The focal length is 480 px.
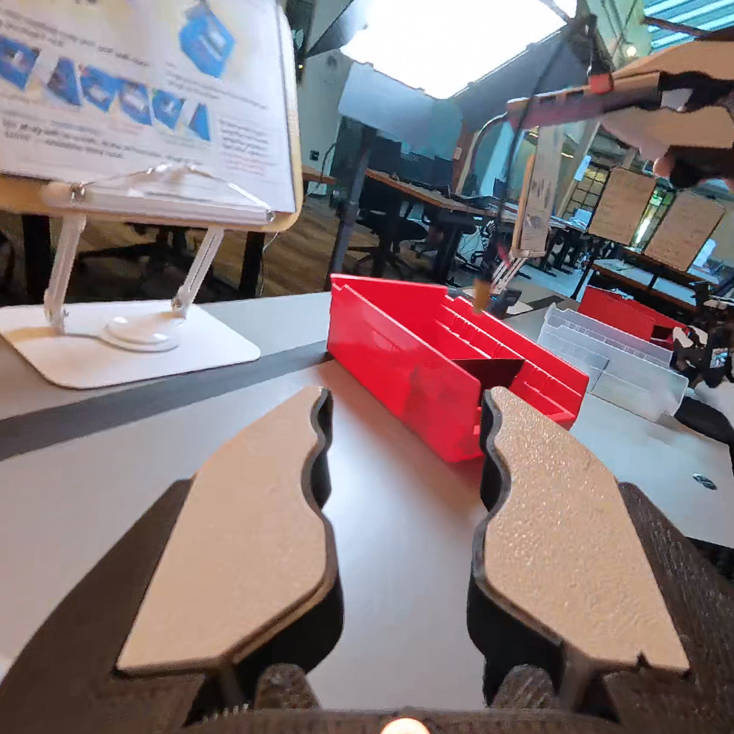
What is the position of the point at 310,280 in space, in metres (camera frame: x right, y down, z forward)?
(-0.358, -0.562, 3.494)

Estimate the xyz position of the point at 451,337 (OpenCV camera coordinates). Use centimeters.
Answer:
(13.7, -3.8, 73.6)

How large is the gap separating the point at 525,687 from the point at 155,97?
52.4 centimetres

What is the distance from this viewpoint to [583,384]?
22.27 inches

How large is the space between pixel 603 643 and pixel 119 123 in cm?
49.7

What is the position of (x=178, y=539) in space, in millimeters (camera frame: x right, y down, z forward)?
(-31, 30, 79)

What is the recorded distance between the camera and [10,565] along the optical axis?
0.278 metres

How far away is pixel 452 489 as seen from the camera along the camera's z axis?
18.00 inches

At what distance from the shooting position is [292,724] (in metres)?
0.048

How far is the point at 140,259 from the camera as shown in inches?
110.49

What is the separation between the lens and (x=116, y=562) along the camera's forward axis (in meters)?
0.076

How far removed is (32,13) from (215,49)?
0.156 meters

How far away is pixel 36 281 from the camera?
1956mm

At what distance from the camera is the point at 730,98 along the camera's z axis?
351mm

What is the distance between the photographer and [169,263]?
2786 millimetres
